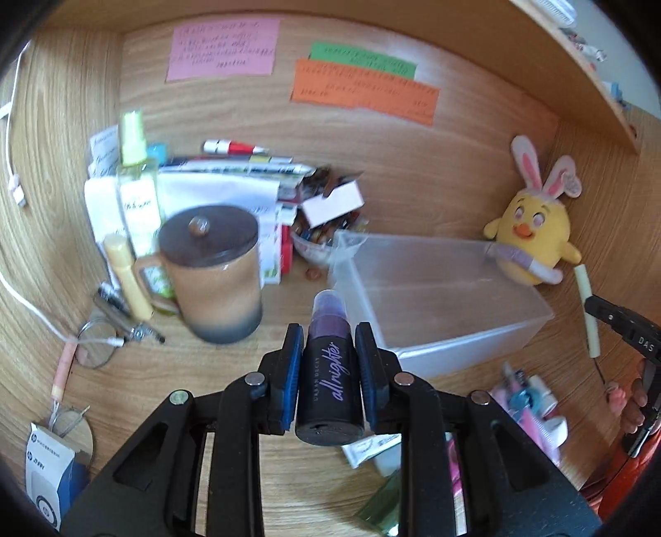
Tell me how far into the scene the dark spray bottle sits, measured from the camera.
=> 8.0 cm
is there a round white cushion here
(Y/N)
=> N
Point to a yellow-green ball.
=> Not in frame
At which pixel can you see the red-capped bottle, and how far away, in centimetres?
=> Red-capped bottle not found
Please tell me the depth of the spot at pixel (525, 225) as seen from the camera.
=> 33.9 cm
